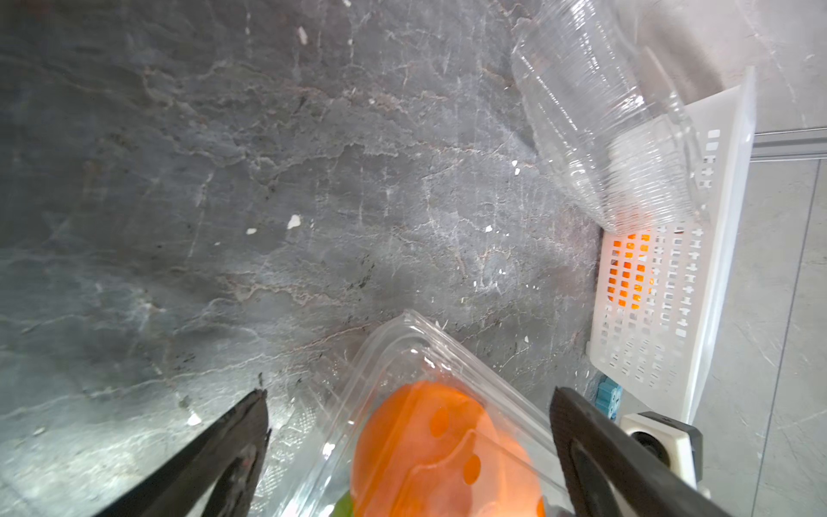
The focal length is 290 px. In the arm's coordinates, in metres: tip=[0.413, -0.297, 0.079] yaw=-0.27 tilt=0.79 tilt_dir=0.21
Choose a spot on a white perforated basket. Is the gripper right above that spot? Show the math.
White perforated basket: pixel (664, 268)
Where the gripper would land: (330, 347)
Gap right in the image: about 0.325 m
Gap up in the image: about 0.004 m
Image right, in the arm's axes = (cos(yaw), sin(yaw)) = (cos(-0.27), sin(-0.27)) = (0.964, -0.267)
Image up, in the arm's axes = (-sin(yaw), cos(yaw)) = (0.267, 0.964)
Move = gap right * image right + gap up * image up = 0.325 * (0.964, -0.267) + 0.004 * (0.267, 0.964) = (0.314, -0.083) m
New position = tip + move = (0.413, -0.297) + (0.314, -0.083) = (0.727, -0.380) m
Distance to move = sqrt(0.314^2 + (-0.083)^2) = 0.325 m
Lined up (within 0.02 m)? 0.325 >= 0.02, so no
